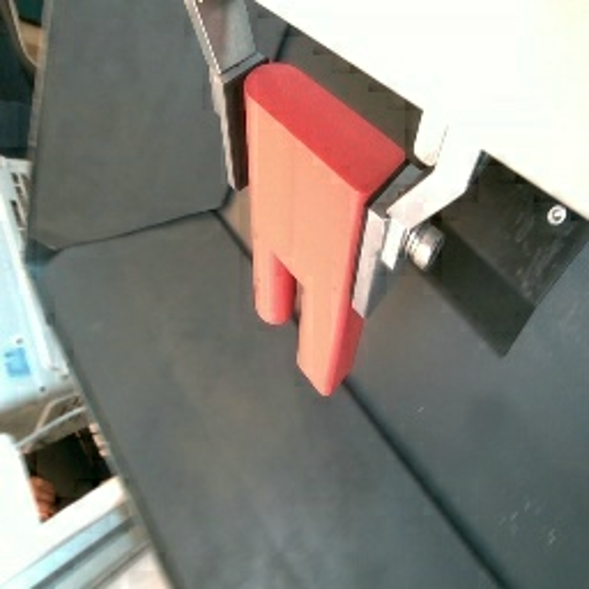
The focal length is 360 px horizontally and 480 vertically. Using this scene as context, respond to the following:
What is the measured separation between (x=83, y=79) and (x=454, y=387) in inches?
16.53

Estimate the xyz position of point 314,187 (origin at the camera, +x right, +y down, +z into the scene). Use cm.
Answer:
(0.9, -2.6, 11.7)

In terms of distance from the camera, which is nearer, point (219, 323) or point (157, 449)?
point (157, 449)

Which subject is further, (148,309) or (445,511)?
(148,309)

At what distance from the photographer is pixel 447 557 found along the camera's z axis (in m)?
0.297

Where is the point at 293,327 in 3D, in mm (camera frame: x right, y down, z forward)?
(6, 26, 379)

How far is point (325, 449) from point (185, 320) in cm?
18.0

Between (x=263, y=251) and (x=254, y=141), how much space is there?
4.2 centimetres

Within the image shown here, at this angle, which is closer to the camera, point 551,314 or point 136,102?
point 551,314

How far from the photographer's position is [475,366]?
290 mm

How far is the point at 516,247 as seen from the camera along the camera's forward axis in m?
0.259

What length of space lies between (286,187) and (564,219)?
21.9cm

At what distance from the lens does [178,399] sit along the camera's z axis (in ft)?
1.189

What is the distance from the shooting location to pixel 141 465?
344 mm

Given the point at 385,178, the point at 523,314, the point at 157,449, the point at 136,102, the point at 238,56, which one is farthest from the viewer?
the point at 136,102

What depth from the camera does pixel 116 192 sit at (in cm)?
41.6

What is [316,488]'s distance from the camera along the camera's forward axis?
324mm

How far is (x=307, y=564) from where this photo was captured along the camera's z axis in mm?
304

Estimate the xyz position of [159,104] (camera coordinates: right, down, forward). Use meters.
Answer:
(-0.135, -0.151, 0.377)

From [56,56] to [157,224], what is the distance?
159 millimetres

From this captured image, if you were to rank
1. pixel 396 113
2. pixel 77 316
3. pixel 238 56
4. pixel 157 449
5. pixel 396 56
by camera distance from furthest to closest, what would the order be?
pixel 77 316
pixel 157 449
pixel 396 113
pixel 238 56
pixel 396 56

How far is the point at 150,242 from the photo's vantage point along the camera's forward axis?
1.419 feet

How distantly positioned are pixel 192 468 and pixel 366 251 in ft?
0.944
